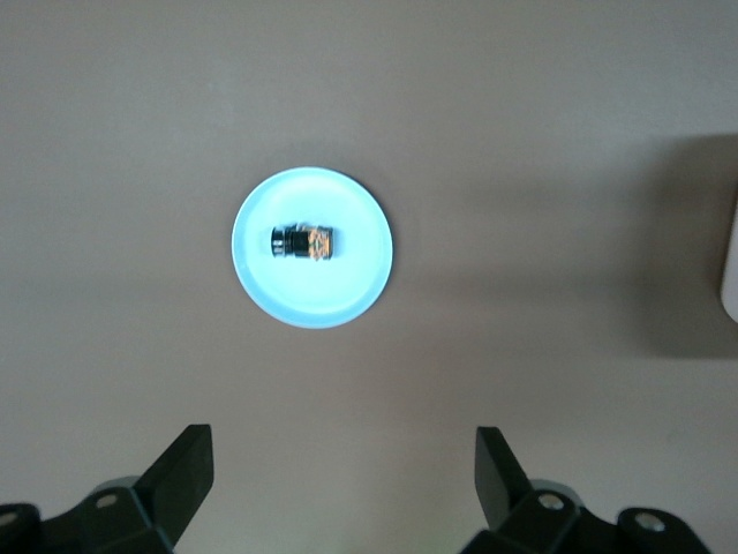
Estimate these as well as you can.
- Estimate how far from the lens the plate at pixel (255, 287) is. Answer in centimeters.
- Approximately 53.4 centimeters.
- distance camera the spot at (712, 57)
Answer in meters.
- Around 0.449 meters.
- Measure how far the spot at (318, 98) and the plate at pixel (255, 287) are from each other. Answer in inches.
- Best guess: 8.9 inches.
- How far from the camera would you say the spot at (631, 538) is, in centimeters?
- About 9.2 centimeters.
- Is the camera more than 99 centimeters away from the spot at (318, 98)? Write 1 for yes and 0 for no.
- 0
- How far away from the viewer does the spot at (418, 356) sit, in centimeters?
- About 55.8 centimeters.
